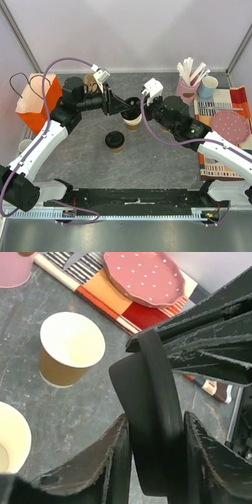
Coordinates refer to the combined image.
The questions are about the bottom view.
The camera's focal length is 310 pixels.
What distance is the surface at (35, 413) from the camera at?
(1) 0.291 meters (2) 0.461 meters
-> (2)
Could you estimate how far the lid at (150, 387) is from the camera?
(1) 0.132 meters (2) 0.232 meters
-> (1)
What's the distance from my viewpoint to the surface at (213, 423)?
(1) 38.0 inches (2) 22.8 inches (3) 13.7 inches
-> (2)
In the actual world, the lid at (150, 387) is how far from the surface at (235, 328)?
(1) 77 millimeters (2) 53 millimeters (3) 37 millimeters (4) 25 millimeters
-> (2)
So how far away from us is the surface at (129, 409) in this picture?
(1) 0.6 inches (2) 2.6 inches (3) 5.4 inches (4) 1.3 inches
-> (3)
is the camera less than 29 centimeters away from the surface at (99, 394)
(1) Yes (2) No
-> (2)
